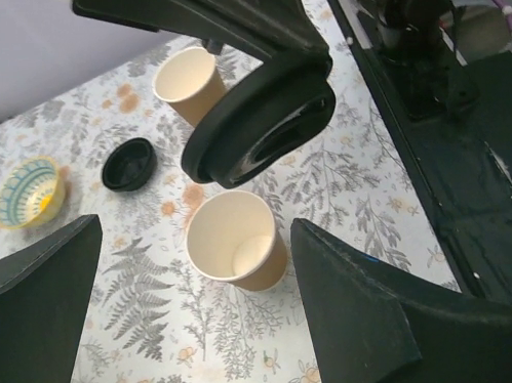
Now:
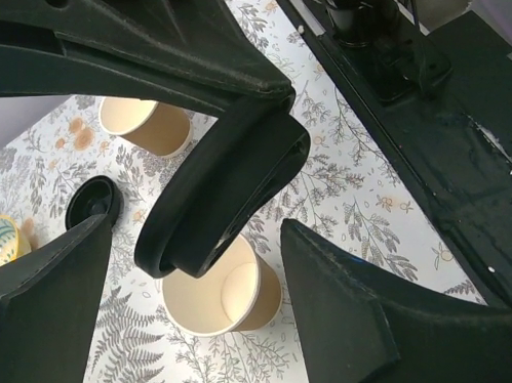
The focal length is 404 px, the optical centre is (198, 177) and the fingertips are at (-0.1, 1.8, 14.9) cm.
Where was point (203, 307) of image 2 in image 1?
[216, 263]
